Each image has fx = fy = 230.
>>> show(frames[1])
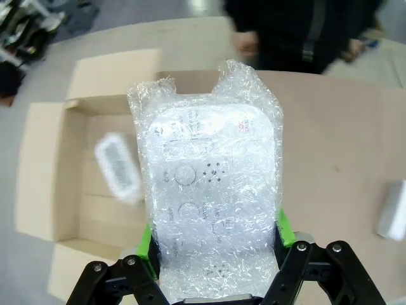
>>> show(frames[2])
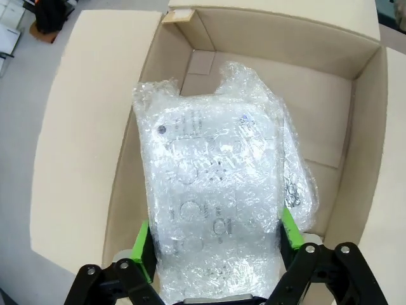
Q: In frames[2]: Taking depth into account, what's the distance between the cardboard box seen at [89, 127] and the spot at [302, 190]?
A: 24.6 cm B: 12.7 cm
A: A
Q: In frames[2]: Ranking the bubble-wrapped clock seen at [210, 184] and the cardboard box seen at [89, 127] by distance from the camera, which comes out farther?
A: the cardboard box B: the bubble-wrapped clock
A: A
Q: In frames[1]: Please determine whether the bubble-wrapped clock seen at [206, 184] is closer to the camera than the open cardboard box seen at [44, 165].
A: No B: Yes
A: B
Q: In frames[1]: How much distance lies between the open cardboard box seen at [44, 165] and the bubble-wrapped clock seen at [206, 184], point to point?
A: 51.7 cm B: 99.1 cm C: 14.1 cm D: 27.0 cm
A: A
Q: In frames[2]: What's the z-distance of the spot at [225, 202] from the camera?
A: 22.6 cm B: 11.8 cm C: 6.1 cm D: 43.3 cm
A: B
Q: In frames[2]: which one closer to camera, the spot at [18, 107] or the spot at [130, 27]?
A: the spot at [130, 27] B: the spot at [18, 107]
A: A
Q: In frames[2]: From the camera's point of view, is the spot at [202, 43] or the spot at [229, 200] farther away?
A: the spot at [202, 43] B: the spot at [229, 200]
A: A
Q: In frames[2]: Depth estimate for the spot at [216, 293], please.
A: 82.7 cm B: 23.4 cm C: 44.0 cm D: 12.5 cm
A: D
